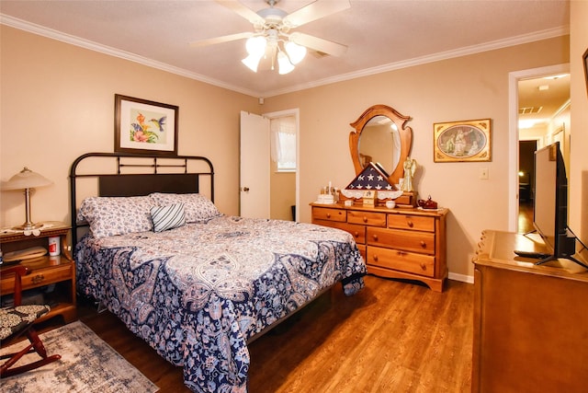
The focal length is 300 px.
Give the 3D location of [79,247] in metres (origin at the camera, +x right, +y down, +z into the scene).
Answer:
(-1.92, 0.45, 2.68)

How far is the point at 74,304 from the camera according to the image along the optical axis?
2447mm

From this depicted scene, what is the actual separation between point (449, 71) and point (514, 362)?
295 centimetres

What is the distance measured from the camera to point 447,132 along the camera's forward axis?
3.28 meters

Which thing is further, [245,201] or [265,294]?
[245,201]

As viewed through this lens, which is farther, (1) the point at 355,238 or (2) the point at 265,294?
(1) the point at 355,238

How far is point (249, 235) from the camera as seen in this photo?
247 cm

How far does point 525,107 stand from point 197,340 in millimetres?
6888

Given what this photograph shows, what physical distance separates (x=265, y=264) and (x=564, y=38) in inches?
130

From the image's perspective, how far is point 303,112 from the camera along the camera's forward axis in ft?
14.3

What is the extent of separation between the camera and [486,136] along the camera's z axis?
3068mm

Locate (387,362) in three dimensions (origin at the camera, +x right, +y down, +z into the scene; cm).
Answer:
(60, 106, 191)

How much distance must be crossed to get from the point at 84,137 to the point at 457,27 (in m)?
3.65

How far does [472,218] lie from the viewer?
320 centimetres

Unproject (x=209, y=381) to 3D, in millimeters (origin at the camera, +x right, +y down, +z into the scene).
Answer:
(-415, 901, 1459)

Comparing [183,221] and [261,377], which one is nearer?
[261,377]

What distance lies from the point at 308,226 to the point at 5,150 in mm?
2626

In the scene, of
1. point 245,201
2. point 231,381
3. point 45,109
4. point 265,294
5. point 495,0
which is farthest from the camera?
point 245,201

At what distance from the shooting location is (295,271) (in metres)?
1.97

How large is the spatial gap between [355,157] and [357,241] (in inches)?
44.0

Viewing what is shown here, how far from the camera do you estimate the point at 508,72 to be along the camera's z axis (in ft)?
9.70

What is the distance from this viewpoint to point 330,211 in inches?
146

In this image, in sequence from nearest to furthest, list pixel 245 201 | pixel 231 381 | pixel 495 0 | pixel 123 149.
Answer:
1. pixel 231 381
2. pixel 495 0
3. pixel 123 149
4. pixel 245 201
